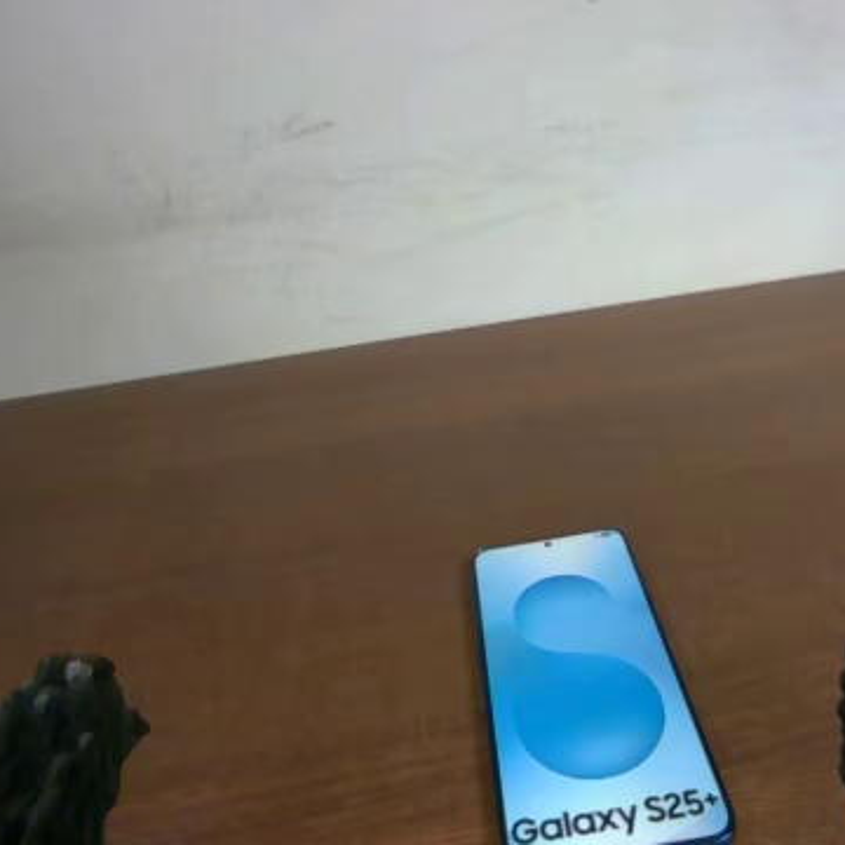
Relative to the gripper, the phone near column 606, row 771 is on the right.
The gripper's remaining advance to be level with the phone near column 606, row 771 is 0.117 m.
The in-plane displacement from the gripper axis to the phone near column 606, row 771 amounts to 0.042 m right and 0.156 m down.
